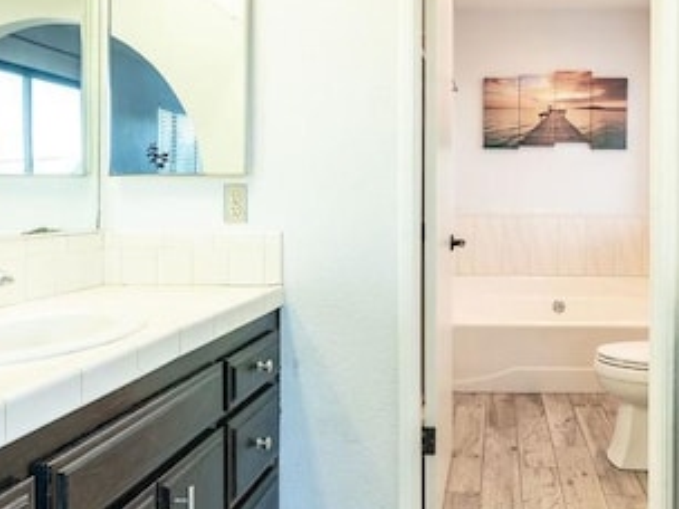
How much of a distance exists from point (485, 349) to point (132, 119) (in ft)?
7.71

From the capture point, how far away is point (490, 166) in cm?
445

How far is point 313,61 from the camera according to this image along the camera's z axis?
2028 mm

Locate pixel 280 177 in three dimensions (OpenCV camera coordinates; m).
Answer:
(-0.16, -0.24, 2.08)

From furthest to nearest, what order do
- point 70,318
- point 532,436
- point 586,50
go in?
point 586,50, point 532,436, point 70,318

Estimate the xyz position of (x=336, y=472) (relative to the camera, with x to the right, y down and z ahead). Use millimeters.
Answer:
(8, 650, 2123)

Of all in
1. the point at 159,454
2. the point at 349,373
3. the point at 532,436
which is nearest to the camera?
the point at 159,454

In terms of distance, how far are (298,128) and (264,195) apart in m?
0.23

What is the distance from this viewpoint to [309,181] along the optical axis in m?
2.07

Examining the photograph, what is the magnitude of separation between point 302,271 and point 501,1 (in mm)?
2888

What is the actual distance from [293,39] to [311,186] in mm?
444

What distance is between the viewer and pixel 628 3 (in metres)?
4.00

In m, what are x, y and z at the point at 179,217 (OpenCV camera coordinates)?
(-0.46, -0.12, 2.17)

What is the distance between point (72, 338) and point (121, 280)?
0.50 metres

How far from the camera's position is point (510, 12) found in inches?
170

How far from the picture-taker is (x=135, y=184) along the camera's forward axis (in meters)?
2.19

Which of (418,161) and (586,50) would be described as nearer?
(418,161)

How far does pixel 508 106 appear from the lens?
438cm

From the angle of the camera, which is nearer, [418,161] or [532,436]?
[418,161]

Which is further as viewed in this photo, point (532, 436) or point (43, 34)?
point (532, 436)

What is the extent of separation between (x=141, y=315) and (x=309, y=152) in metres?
0.67

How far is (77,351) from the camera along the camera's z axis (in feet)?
4.21

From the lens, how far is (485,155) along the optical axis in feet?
14.6
